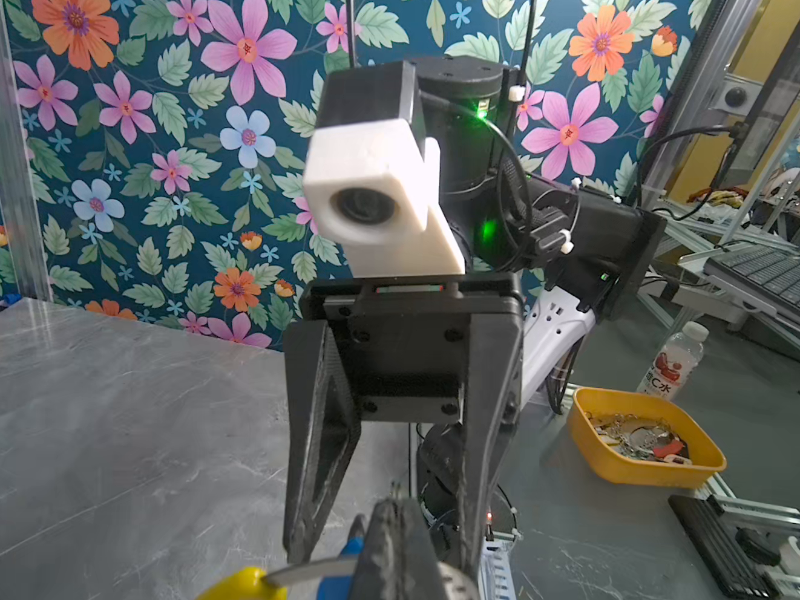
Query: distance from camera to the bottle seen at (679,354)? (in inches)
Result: about 31.8 inches
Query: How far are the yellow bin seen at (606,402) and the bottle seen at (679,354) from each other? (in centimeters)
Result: about 18.5 centimeters
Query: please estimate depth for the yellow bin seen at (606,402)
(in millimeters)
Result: about 774 millimeters
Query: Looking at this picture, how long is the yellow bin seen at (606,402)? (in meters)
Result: about 0.263 meters
